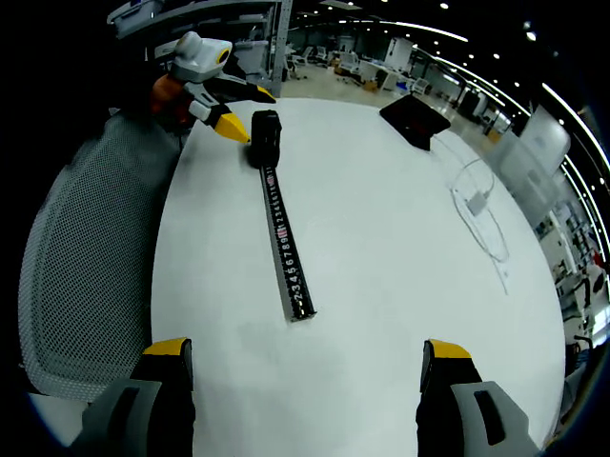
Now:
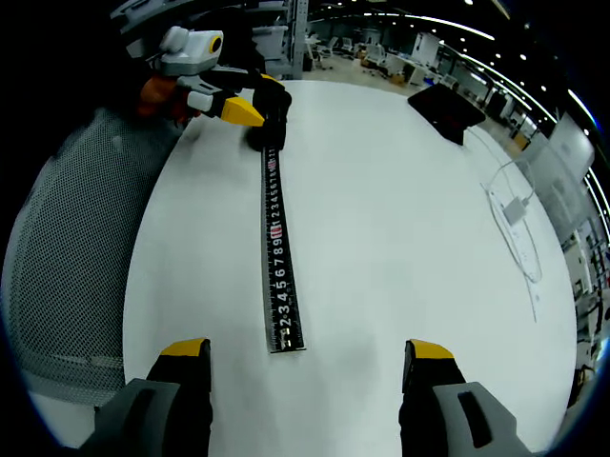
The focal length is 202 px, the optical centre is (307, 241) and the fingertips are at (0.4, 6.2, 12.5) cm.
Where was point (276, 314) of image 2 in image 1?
[291, 292]
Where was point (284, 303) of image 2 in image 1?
[295, 283]
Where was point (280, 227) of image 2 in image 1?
[285, 228]
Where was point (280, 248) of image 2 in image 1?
[287, 244]
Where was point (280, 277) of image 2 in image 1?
[290, 265]
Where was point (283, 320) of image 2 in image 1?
[296, 295]
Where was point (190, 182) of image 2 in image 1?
[196, 194]
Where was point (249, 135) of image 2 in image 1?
[246, 153]
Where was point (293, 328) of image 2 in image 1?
[304, 300]
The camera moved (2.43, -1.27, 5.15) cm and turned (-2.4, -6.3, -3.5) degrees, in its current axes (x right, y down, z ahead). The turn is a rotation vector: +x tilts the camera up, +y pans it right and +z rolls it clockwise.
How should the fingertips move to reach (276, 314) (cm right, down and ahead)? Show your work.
Same point in image 1: (291, 292)
Lens distortion: small
Corrected for the turn = (291, 292) rotated by (2.4, 6.3, 3.5) degrees = (310, 283)
Parallax in x = 310 − 276 = 34 px
Pixels from centre = 310 − 307 = 3 px
Depth = (focal length × move right − pixels from centre × move ahead) / parallax = (202 × 2.43 − 3 × 5.15) / 34 = (490.86 − 15.45) / 34 = 475.41 / 34 = 14.0 cm
Right of the camera ≈ -2.2 cm
Down from the camera ≈ 5.3 cm
Offset = (right, down, depth) − fingertips = (-2.2, 5.3, 14.0) − (0.4, 6.2, 12.5) = (-2.6, -0.9, 1.5) cm
Would the fingertips close on that exact spot? maybe
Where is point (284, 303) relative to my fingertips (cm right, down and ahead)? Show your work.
Same point in image 1: (295, 283)
Lens distortion: small
Corrected for the turn = (295, 283) rotated by (2.4, 6.3, 3.5) degrees = (315, 274)
Parallax in x = 315 − 284 = 31 px
Pixels from centre = 315 − 307 = 8 px
Depth = (focal length × move right − pixels from centre × move ahead) / parallax = (202 × 2.43 − 8 × 5.15) / 31 = (490.86 − 41.2) / 31 = 449.66 / 31 = 14.5 cm
Right of the camera ≈ -1.7 cm
Down from the camera ≈ 4.6 cm
Offset = (right, down, depth) − fingertips = (-1.7, 4.6, 14.5) − (0.4, 6.2, 12.5) = (-2.1, -1.6, 2.0) cm
Would the fingertips close on that exact spot? no
